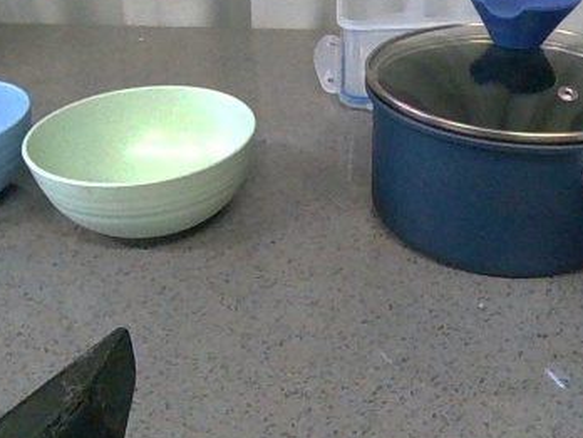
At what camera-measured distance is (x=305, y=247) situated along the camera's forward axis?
0.388 metres

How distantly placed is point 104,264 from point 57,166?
71 millimetres

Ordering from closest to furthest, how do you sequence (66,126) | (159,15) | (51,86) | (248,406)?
1. (248,406)
2. (66,126)
3. (51,86)
4. (159,15)

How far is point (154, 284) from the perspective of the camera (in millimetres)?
366

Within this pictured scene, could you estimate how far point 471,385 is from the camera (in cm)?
29.3

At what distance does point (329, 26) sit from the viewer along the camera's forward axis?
0.747 meters

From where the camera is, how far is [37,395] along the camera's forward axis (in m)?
0.086

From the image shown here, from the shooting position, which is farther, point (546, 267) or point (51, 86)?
point (51, 86)

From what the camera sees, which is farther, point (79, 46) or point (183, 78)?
point (79, 46)

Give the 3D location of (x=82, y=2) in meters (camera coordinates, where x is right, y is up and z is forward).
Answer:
(-0.242, 0.252, 0.784)

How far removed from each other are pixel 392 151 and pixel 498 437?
6.22 inches

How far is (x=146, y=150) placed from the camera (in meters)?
0.455

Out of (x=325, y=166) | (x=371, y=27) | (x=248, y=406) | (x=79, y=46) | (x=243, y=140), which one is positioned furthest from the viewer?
(x=79, y=46)

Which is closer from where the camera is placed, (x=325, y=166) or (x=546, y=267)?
(x=546, y=267)

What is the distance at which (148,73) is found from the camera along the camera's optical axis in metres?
0.641

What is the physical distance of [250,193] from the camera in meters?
0.440

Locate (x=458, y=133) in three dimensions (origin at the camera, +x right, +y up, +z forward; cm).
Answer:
(8.0, 4.1, 31.5)

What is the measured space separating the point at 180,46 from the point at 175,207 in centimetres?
38.5

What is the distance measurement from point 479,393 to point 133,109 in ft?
0.950

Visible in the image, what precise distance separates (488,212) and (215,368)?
15.3cm

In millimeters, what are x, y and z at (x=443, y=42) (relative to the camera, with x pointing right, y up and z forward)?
(95, 110, 409)

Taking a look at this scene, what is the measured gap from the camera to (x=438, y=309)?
337 mm

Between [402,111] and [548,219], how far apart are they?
0.299 feet
